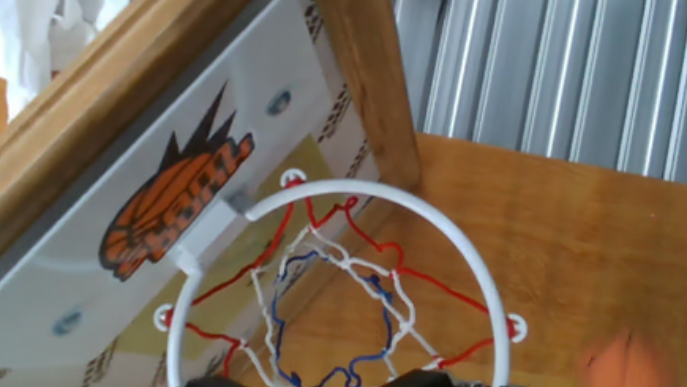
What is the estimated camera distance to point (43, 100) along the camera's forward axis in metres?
0.20

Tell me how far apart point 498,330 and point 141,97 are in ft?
0.58

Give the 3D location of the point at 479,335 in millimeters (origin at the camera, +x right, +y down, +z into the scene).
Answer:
(103, 108, 547)

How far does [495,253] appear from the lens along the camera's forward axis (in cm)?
54.9

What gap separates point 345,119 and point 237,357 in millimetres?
214

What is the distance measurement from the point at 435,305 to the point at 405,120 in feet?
0.61

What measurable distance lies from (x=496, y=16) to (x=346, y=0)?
12.42 inches

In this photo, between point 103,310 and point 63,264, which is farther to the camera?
point 103,310

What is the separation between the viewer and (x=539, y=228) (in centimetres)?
55.5

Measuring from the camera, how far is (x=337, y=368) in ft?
1.74

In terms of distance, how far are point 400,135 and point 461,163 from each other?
0.13 m

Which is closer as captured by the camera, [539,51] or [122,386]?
[122,386]

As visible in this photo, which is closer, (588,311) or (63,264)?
(63,264)

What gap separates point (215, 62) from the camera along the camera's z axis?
0.22 meters

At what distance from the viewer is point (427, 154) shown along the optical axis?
1.780 feet

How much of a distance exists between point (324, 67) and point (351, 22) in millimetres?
27

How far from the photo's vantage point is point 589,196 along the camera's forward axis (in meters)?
0.56

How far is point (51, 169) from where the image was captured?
0.655 feet

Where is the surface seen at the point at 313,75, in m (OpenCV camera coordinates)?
(-0.012, -0.048, 0.286)

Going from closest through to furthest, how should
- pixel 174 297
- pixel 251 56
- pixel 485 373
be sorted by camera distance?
pixel 251 56
pixel 174 297
pixel 485 373

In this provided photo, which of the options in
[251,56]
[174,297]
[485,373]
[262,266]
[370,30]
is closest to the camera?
[251,56]

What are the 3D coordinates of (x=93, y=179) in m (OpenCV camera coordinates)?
(-0.076, -0.004, 0.217)

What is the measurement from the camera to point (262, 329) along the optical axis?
19.23 inches
